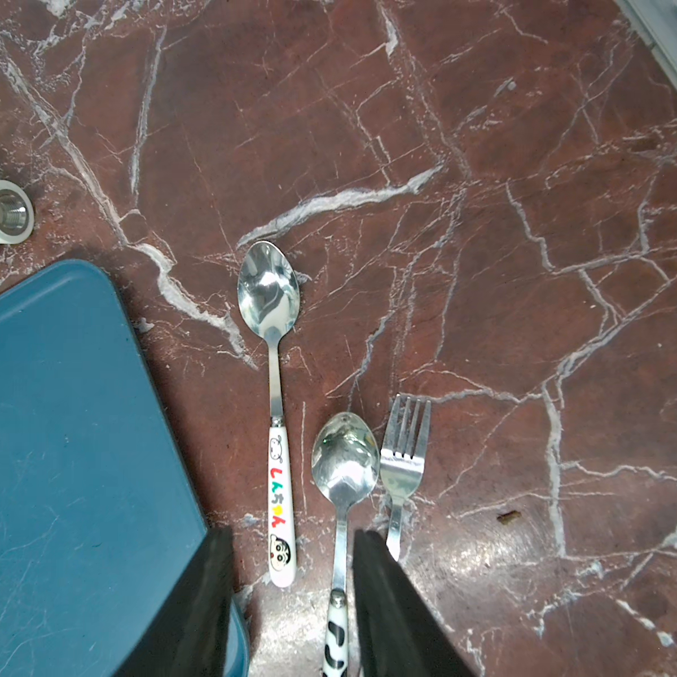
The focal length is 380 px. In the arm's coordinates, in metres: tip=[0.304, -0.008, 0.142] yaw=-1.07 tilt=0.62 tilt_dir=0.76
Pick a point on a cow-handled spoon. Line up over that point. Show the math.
Cow-handled spoon: pixel (266, 276)
Where the gripper would land: (329, 467)
Offset right in the picture ≈ -0.035 m
Offset up in the picture ≈ 0.097 m
Picture right, in the arm's axes = (cos(yaw), sin(yaw)) = (cos(-1.07), sin(-1.07)) = (0.480, -0.877)
Picture up, in the arm's axes = (-sin(yaw), cos(yaw)) = (0.877, 0.480)
Move = offset right · picture right + offset up · picture up = -0.035 · (0.480, -0.877) + 0.097 · (0.877, 0.480) = (0.068, 0.077) m
Target = tip + move = (0.304, -0.008) + (0.068, 0.077) = (0.372, 0.069) m
Length of the move = √(0.068² + 0.077²) = 0.103 m
Lined up before moving (within 0.02 m)? 0.103 ≥ 0.02, so no
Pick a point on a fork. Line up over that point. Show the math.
Fork: pixel (405, 433)
Where the gripper would land: (329, 467)
Offset right in the picture ≈ 0.041 m
Offset up in the picture ≈ 0.015 m
Picture right, in the arm's axes = (cos(yaw), sin(yaw)) = (cos(-1.07), sin(-1.07)) = (0.480, -0.877)
Picture up, in the arm's axes = (-sin(yaw), cos(yaw)) = (0.877, 0.480)
Move = offset right · picture right + offset up · picture up = 0.041 · (0.480, -0.877) + 0.015 · (0.877, 0.480) = (0.033, -0.029) m
Target = tip + move = (0.304, -0.008) + (0.033, -0.029) = (0.337, -0.037) m
Length of the move = √(0.033² + (-0.029)²) = 0.044 m
Lined up before moving (within 0.02 m)? 0.044 ≥ 0.02, so no
